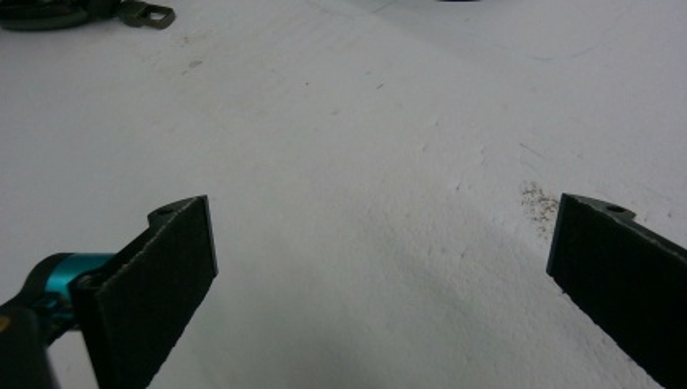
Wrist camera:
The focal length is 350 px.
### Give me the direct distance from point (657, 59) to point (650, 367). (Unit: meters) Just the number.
0.210

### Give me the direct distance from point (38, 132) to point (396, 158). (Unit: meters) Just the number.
0.214

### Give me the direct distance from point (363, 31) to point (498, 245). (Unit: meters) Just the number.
0.169

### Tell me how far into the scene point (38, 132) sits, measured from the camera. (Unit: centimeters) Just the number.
21.0

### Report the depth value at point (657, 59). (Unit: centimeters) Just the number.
20.0

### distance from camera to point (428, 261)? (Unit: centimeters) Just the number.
14.6

